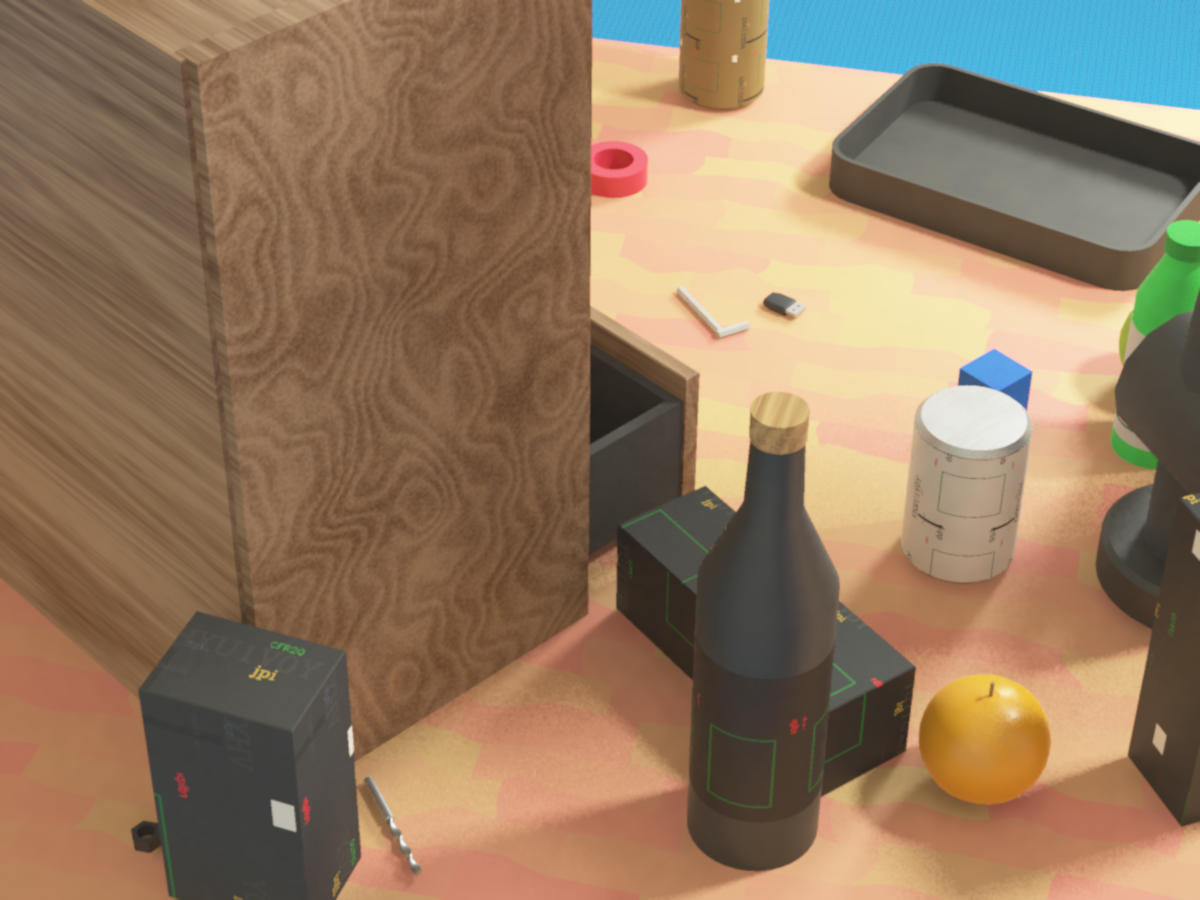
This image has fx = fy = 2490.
Checking: how far is the can located at (965, 484) from my camera right now in m? Number only.

1.55

Checking: how far is the spot at (741, 43) from my camera right now in m? Number only.

2.02

Checking: how far is the nut located at (145, 831) from my camera right now in m? Number only.

1.43

